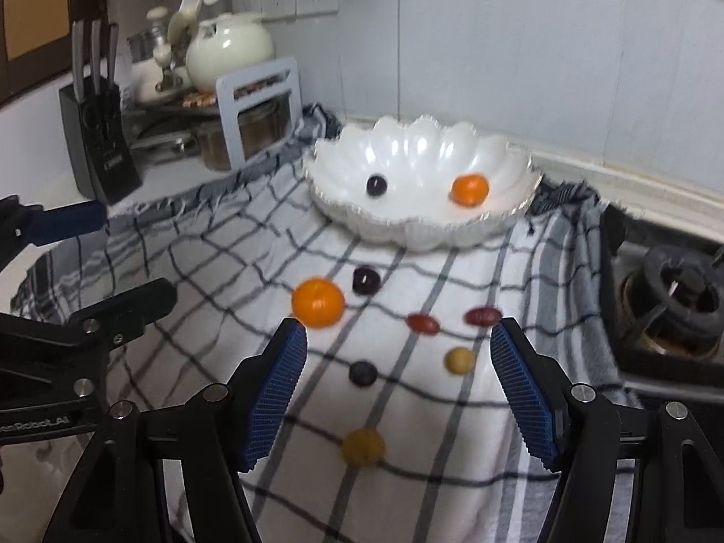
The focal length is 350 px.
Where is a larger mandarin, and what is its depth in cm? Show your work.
Location: (318, 302)
Opposite edges: (318, 277), (318, 329)
Span in pixels = 329 − 277 = 52 px
Physical span ≈ 4.4 cm
Depth = focal length × physical span ÷ span in pixels = 350 × 4.4 ÷ 52 = 29.6 cm
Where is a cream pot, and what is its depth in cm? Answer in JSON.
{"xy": [229, 51], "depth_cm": 45.0}
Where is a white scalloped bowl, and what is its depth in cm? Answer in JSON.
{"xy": [422, 229], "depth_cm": 30.4}
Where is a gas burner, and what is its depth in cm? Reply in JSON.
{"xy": [677, 292], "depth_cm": 25.2}
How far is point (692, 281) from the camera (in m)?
0.247
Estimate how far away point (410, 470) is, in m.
0.187
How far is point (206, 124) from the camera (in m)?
0.484
